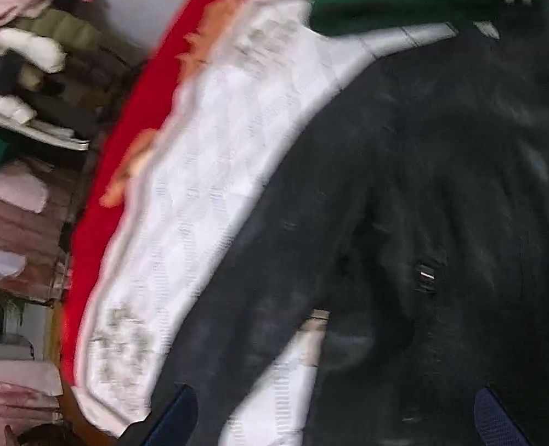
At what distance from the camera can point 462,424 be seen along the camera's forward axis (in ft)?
0.67

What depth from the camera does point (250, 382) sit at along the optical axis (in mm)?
335

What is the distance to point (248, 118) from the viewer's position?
0.49 m

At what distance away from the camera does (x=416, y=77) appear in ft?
1.15

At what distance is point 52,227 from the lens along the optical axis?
72.74 inches

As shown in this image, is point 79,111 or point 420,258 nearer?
point 420,258

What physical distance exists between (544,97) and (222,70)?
1.704ft

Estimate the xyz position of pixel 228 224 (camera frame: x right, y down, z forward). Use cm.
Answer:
(-5.9, 0.1, 43.3)

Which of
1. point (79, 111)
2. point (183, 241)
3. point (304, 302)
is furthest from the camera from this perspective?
point (79, 111)

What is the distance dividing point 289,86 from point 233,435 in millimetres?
466

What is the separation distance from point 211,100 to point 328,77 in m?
0.23

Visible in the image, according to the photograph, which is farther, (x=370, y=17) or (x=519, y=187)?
(x=370, y=17)

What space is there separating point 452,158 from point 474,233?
81 millimetres

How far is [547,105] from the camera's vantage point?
25.5 cm

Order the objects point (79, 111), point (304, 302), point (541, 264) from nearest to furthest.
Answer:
1. point (541, 264)
2. point (304, 302)
3. point (79, 111)

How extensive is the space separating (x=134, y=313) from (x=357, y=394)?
1.220 feet

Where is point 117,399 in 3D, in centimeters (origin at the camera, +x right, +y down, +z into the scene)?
(-27.7, 27.3, 46.4)

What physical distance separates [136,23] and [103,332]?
172.4cm

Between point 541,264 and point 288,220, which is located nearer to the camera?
point 541,264

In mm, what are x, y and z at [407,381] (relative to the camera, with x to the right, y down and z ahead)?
(111, 133, 247)

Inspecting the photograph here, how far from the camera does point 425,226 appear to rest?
0.29 meters

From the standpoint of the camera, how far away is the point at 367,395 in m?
0.26

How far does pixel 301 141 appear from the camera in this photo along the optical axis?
0.40 m
